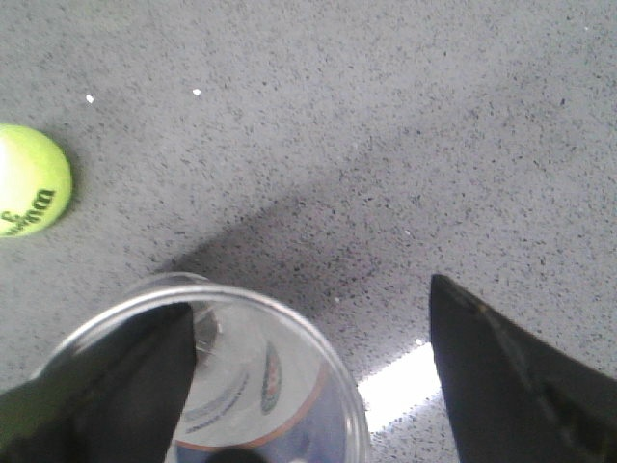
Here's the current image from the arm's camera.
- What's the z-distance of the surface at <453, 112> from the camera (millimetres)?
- The z-distance from the camera to the surface at <453, 112> is 337 millimetres.
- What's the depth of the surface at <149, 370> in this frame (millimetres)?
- The photo places the surface at <149, 370> at a depth of 89 millimetres.
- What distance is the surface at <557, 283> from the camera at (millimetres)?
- The z-distance from the camera to the surface at <557, 283> is 312 millimetres.
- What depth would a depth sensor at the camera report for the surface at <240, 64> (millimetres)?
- Seen from the camera, the surface at <240, 64> lies at a depth of 346 millimetres.
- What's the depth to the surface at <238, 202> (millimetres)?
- As far as I can tell, the surface at <238, 202> is 322 millimetres from the camera.
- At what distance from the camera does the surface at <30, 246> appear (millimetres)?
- The depth of the surface at <30, 246> is 313 millimetres.
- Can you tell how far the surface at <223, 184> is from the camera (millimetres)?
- Relative to the camera, the surface at <223, 184> sits at a depth of 325 millimetres.
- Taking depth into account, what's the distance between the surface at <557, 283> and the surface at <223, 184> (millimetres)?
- The vector from the surface at <557, 283> to the surface at <223, 184> has a length of 231 millimetres.
